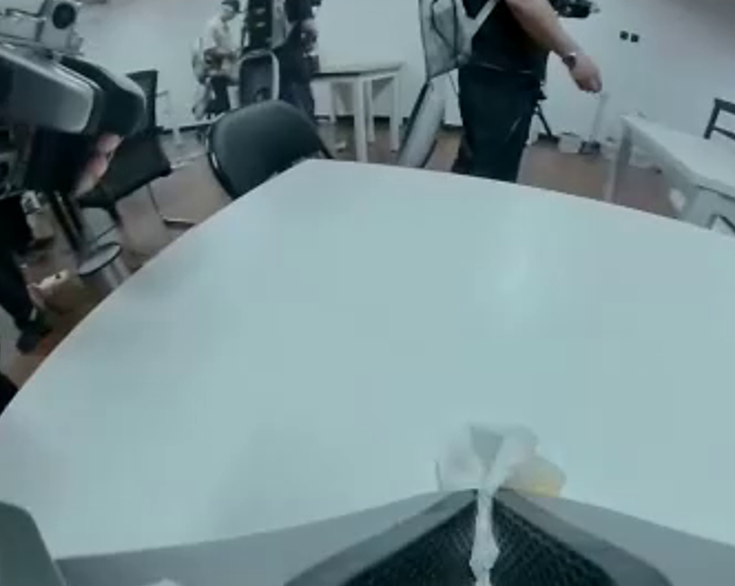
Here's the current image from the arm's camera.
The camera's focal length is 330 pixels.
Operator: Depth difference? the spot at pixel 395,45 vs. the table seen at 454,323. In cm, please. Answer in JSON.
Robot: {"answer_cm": 307.1}
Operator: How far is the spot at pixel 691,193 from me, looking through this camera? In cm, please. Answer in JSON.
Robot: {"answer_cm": 44.6}
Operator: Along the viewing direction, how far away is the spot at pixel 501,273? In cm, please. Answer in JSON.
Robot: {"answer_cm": 22.3}
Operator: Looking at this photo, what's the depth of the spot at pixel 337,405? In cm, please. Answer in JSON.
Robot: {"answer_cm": 16.1}
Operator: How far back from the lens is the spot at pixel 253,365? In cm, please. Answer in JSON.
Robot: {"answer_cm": 19.0}
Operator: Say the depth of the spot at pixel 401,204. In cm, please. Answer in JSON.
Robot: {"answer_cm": 32.3}
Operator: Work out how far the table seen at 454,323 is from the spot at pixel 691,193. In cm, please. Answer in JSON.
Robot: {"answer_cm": 66.9}
